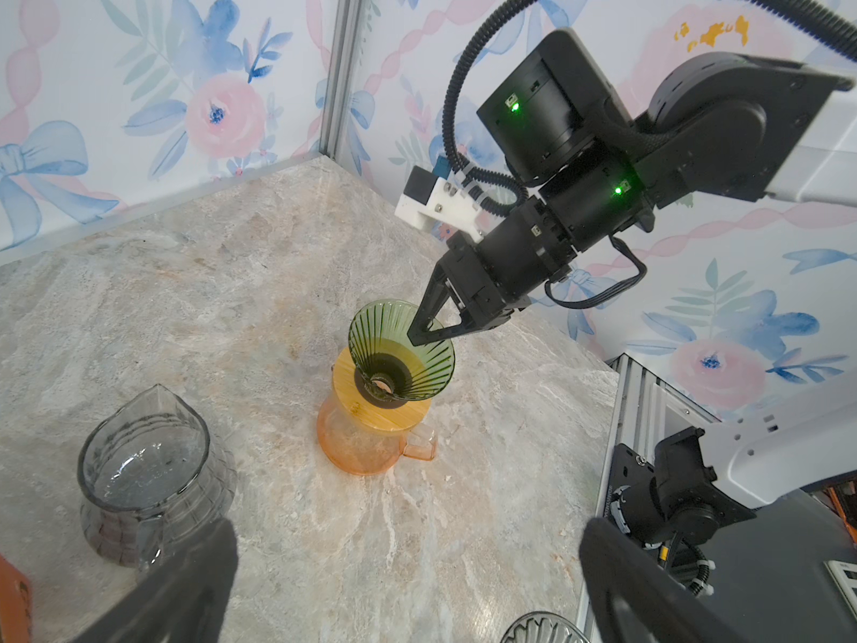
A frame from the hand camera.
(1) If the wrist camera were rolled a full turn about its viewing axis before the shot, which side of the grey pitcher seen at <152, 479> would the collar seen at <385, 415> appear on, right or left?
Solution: Right
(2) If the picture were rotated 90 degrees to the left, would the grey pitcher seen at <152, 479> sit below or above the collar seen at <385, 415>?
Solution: Below
